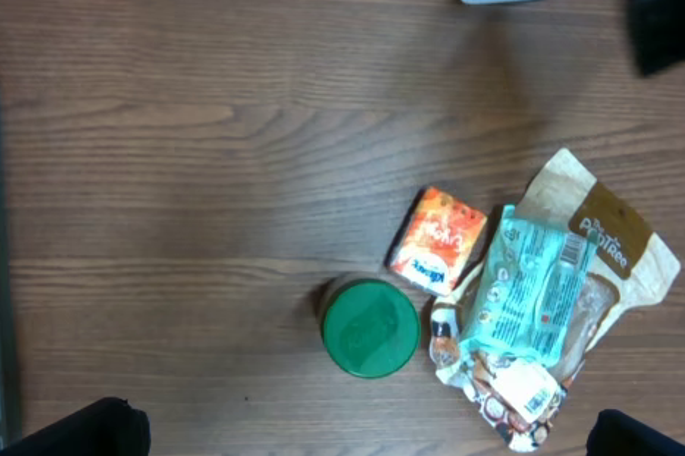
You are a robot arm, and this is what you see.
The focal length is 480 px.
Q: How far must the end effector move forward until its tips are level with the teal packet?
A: About 26.5 cm.
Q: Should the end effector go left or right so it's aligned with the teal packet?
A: Right.
